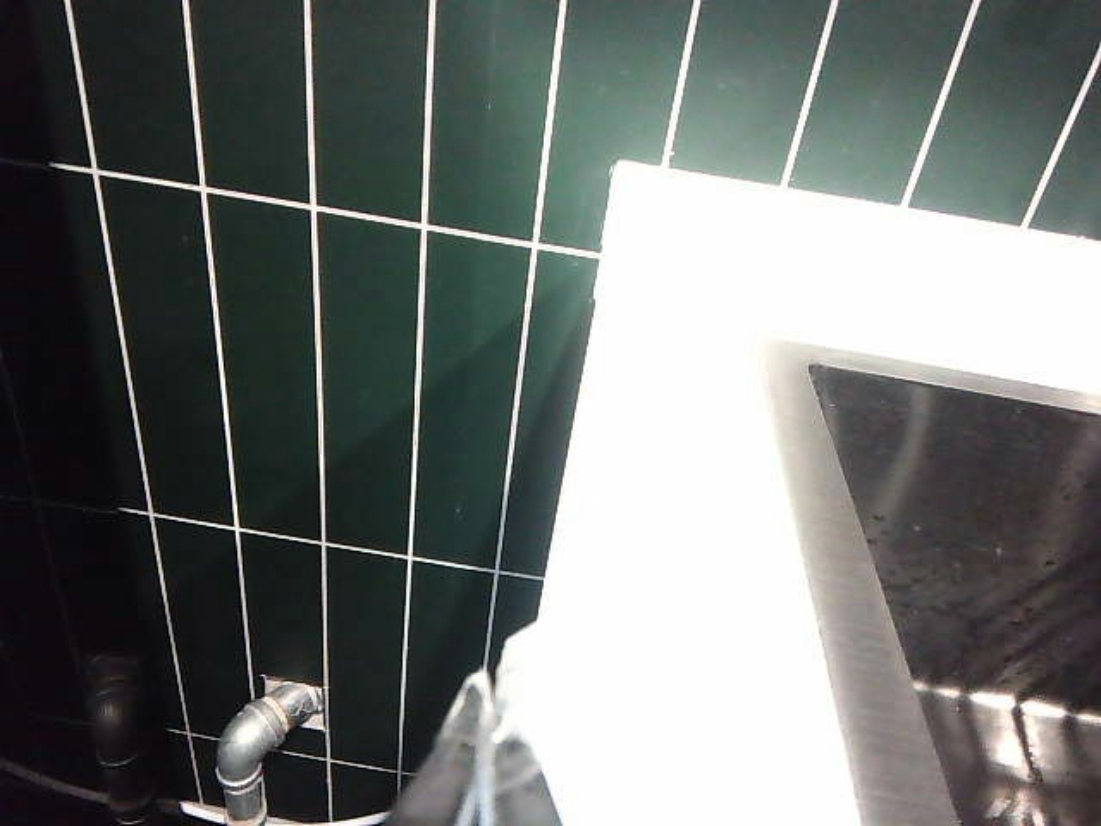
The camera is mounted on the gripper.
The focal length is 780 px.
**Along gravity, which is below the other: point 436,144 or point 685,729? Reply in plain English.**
It's point 685,729.

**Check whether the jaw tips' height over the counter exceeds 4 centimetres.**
yep

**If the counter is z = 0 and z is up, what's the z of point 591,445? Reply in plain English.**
Its height is 0.0 centimetres.

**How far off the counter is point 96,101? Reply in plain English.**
It's 4.1 centimetres up.

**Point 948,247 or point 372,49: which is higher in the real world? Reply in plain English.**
Point 372,49 is higher.

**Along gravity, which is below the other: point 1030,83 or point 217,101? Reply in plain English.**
Point 217,101 is lower.

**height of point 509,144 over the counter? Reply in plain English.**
It's 5.5 centimetres up.

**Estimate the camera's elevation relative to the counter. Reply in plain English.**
It's 17.0 centimetres up.

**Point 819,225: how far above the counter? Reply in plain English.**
Its height is 3.6 centimetres.

